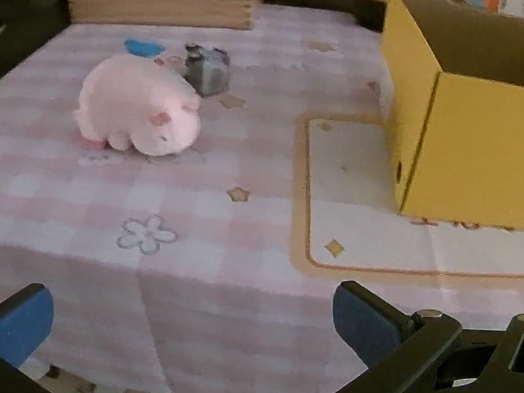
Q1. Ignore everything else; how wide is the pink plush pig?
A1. 7.6 cm

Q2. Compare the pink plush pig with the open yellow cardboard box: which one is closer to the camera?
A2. The open yellow cardboard box

